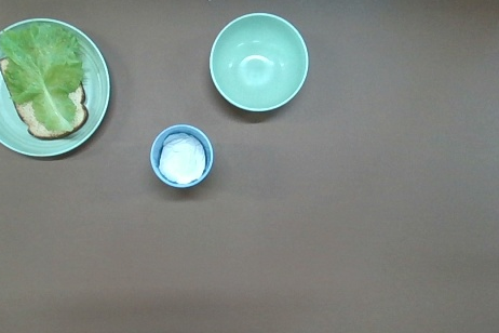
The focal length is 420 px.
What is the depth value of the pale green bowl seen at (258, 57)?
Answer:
approx. 24.1 in
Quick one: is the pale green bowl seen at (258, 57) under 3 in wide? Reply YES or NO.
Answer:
NO
